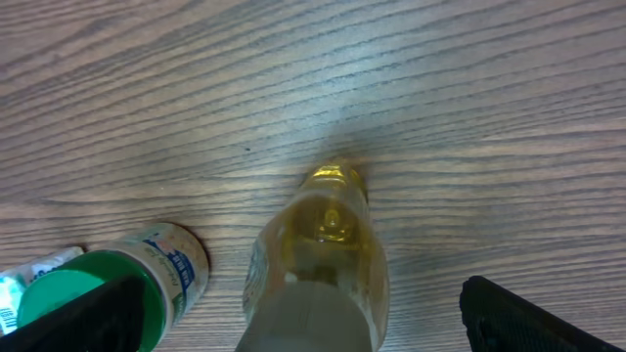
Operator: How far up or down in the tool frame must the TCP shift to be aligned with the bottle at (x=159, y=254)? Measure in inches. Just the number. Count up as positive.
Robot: -2.0
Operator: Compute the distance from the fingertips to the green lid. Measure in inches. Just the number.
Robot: 4.8
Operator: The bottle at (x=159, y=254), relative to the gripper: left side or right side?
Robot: left
